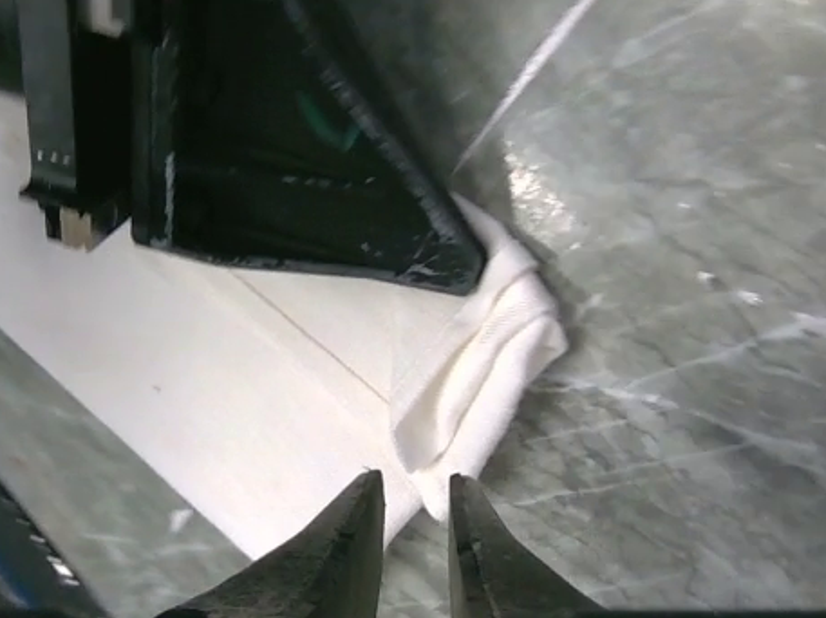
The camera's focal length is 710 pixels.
How far forward must the end effector still travel before its fingertips draw level with the cloth seen at (257, 389), in centimetres? No need to be exact. Return JSON.
=> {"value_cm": 9}
Looking at this frame, should the TCP go left to align with the cloth seen at (257, 389)? Return JSON.
=> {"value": true}
